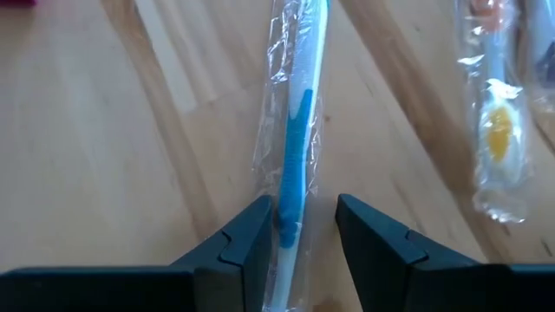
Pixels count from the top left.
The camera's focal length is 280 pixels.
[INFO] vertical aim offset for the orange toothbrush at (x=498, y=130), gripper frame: Up 0.026 metres
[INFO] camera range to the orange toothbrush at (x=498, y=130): 0.112 metres
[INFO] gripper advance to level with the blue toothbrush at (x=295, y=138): 0.008 metres
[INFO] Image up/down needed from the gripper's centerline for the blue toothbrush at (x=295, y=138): Up
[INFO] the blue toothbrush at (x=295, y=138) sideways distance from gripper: Left 0.006 metres
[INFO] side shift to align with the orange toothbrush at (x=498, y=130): Right 0.076 metres
